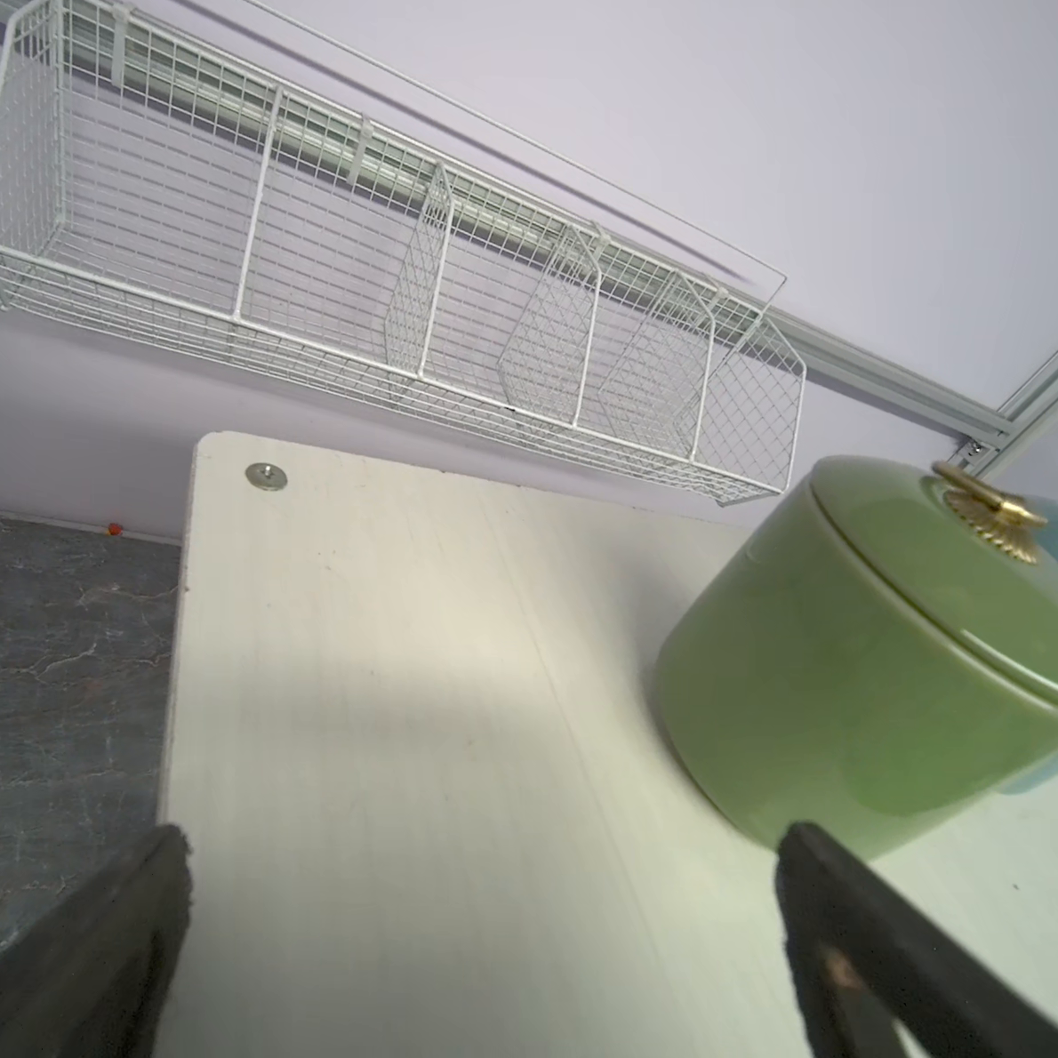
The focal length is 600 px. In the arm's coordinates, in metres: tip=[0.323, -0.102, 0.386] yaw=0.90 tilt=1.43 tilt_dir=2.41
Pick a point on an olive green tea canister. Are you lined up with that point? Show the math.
Olive green tea canister: at (892, 658)
Where the gripper would land if it went straight down: (407, 937)
Error right in the picture ≈ 0.081 m
Error up in the picture ≈ 0.039 m
Picture right, in the arm's axes = (cos(yaw), sin(yaw)) = (cos(0.90), sin(0.90)) = (0.622, 0.783)
Picture up, in the arm's axes = (-sin(yaw), cos(yaw)) = (-0.783, 0.622)
Move = error right × picture right + error up × picture up = 0.081 × (0.622, 0.783) + 0.039 × (-0.783, 0.622) = (0.020, 0.088) m
Goal = tip + move = (0.323, -0.102) + (0.020, 0.088) = (0.343, -0.014) m
Distance to move = √(0.020² + 0.088²) = 0.090 m
Lined up (within 0.02 m)? 0.090 ≥ 0.02, so no
